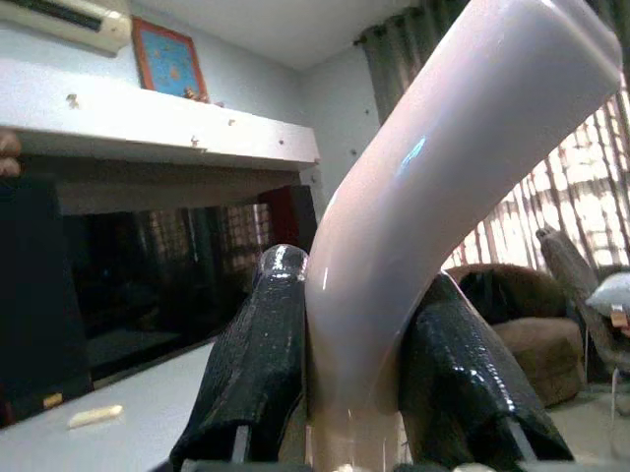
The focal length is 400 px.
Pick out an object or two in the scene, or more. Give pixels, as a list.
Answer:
- dustpan handle (443, 168)

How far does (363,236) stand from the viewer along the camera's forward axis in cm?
6.4

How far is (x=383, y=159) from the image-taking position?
6.4 cm

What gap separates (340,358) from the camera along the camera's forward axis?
0.069m

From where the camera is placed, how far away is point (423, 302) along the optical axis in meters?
0.069

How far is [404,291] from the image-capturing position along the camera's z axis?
0.211 ft

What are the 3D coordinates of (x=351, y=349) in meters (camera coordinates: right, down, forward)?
(0.006, 0.020, 0.068)

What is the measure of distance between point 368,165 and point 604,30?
5.2 cm

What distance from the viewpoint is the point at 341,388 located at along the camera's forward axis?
0.232 feet

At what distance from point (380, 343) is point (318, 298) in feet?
0.042

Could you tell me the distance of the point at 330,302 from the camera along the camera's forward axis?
6.7 cm

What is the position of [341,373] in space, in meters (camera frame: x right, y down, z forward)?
(0.004, 0.025, 0.070)

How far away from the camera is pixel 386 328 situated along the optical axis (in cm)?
6.6

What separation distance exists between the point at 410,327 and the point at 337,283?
0.049ft
